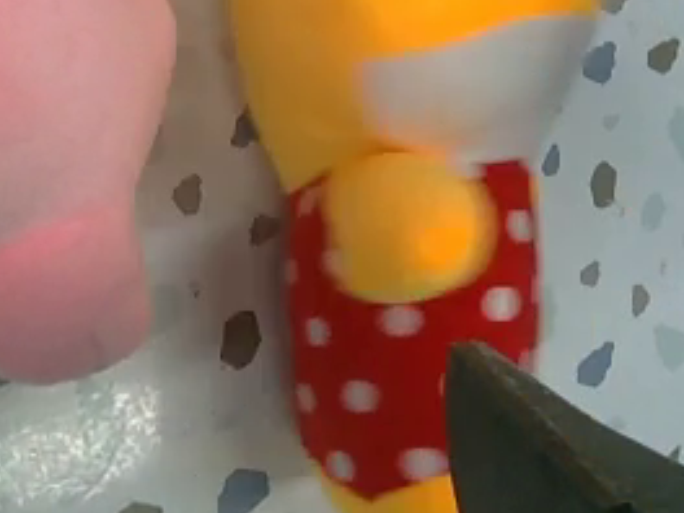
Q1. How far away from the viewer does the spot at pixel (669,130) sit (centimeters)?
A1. 37.0 cm from the camera.

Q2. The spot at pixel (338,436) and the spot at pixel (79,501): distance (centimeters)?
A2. My estimate is 7.1 cm.

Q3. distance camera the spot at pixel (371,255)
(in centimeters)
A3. Maybe 21.8 cm.

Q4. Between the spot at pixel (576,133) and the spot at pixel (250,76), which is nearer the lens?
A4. The spot at pixel (250,76), I think.

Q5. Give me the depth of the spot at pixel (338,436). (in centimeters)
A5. 23.4 cm from the camera.

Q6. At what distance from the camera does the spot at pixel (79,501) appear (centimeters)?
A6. It's roughly 25.3 cm from the lens.

